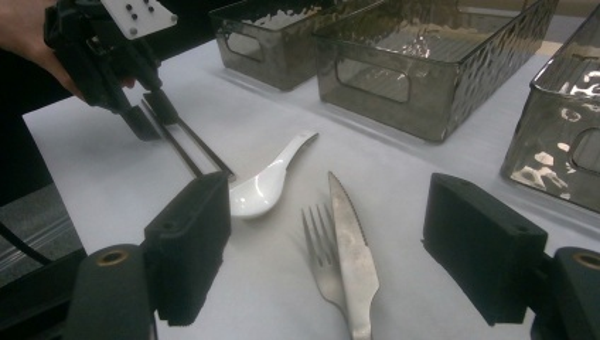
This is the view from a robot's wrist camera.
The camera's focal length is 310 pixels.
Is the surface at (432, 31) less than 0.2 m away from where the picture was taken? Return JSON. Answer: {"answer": false}
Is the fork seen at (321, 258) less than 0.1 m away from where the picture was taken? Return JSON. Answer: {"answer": false}
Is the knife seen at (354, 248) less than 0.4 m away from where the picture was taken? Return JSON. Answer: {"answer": true}
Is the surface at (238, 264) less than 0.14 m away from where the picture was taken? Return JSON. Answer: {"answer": false}
